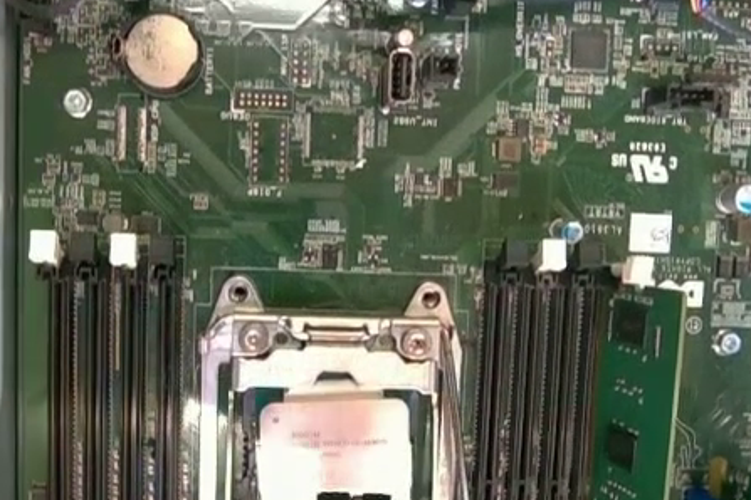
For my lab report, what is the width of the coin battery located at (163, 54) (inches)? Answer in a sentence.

From the image, the width of the coin battery located at (163, 54) is estimated at 0.8in.

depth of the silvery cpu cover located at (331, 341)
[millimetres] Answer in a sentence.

In camera coordinates, the silvery cpu cover located at (331, 341) has a depth of 189mm.

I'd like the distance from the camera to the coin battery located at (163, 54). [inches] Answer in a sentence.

From the viewpoint of this photo, the coin battery located at (163, 54) is 7.1in away.

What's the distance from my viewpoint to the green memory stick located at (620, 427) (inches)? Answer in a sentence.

From the viewpoint of this photo, the green memory stick located at (620, 427) is 7.2in away.

